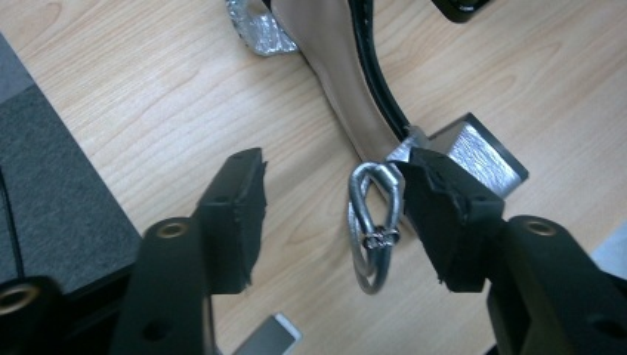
the depth at pixel [136, 36]?
1: 21.6cm 2: 35.1cm 3: 13.3cm 4: 8.2cm
1
Which one's nearer, pixel [553, 178] or pixel [502, 230]?
1: pixel [502, 230] 2: pixel [553, 178]
1
Would you say pixel [5, 262] is behind pixel [454, 299], depth-wise, from the camera's view?
1: No 2: Yes
2
Q: distance between pixel [553, 178] and pixel [502, 230]?
1: 40.4cm 2: 19.5cm 3: 4.6cm 4: 9.4cm
2
From this vantage point, how far off is pixel [300, 25]?
1: 20.7cm 2: 12.2cm 3: 35.2cm 4: 7.1cm
1
I'd like the distance from the camera to pixel [488, 269].
1: 4.3cm 2: 2.3cm 3: 8.0cm 4: 14.7cm
3
